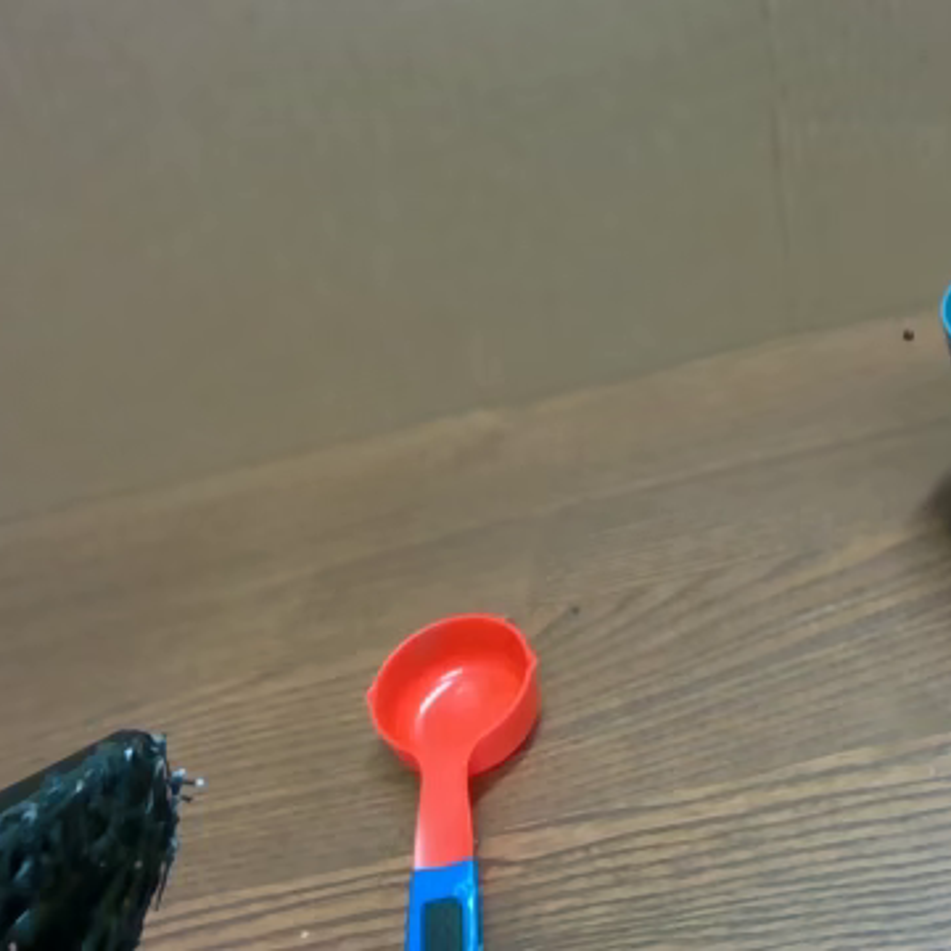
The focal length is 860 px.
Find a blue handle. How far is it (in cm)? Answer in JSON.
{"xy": [445, 880], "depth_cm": 26.5}
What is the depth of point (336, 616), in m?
0.435
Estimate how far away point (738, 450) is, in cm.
49.3
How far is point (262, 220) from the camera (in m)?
0.550
